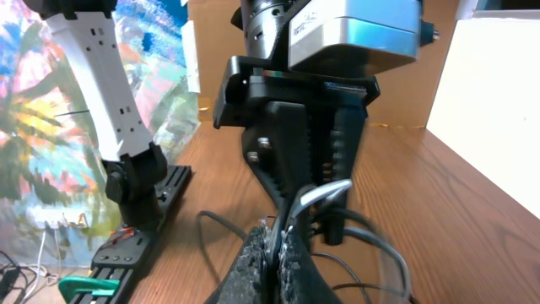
The depth of the spot at pixel (x=219, y=41) is 88.0 centimetres.
Of the spot at pixel (x=481, y=19) and the spot at pixel (x=153, y=202), the camera is closer to the spot at pixel (x=153, y=202).
The scene depth at the spot at pixel (x=132, y=271) is 40.0 centimetres.
Comparing the spot at pixel (x=199, y=181) and the spot at pixel (x=163, y=287), the smaller distance from the camera belongs to the spot at pixel (x=163, y=287).
The range from the camera to the spot at pixel (x=104, y=149) is 38.8 centimetres.
The segment joining the spot at pixel (x=219, y=41) and the spot at pixel (x=132, y=271) has a length of 71.5 centimetres.
